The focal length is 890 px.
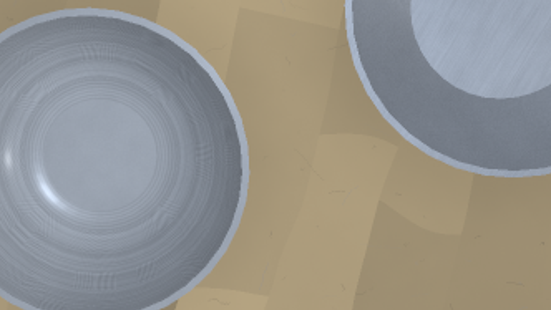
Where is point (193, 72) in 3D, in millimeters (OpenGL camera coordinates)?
(-34, 35, -371)

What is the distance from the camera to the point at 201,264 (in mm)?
371

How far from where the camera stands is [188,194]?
0.398 metres

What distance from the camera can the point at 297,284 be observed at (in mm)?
420

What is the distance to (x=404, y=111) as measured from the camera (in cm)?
39.2

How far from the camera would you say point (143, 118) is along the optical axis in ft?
1.310

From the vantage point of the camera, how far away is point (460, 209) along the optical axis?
0.422m

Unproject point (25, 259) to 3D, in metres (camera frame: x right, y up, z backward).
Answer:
(-0.110, -0.046, -0.383)

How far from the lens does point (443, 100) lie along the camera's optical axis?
40.6cm

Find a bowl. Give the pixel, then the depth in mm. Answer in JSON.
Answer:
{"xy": [88, 166], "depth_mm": 400}

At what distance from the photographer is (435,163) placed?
0.418 meters

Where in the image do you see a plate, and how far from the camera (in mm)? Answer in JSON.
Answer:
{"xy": [521, 5], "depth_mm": 407}
